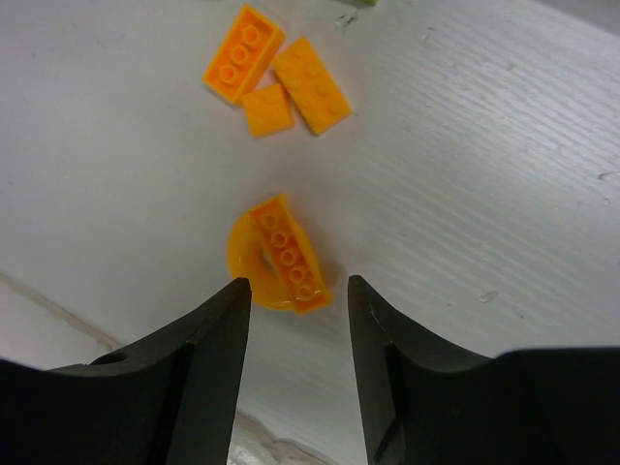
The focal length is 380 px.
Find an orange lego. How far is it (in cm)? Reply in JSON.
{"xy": [253, 41], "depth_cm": 14.1}
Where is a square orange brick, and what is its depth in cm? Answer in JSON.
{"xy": [265, 106], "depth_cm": 14.4}
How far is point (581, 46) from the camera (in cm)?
13.0
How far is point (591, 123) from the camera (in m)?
0.135
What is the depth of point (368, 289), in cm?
12.6
